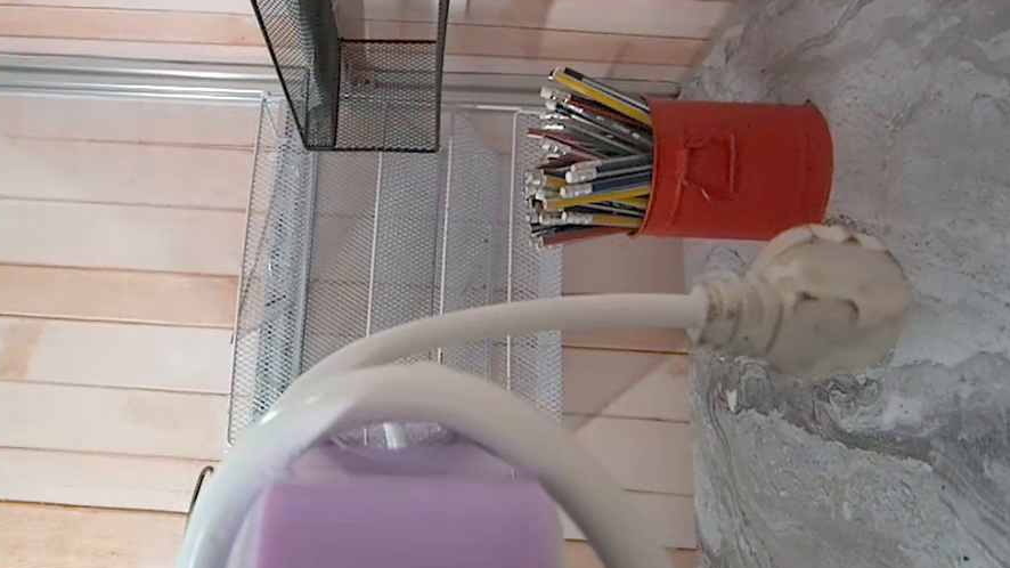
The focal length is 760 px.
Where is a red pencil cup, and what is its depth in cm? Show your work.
Location: (739, 157)
Opposite edges: (653, 168), (831, 173)
Span in the image = sqrt((831 - 653)^2 + (173 - 168)^2) = 178 px
True span: about 11.5 cm
Depth = focal length * true span / span in the image = 760 * 11.5 / 178 = 49.1 cm
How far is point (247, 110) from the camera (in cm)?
88.1
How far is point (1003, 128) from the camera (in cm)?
34.7
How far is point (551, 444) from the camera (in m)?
0.097
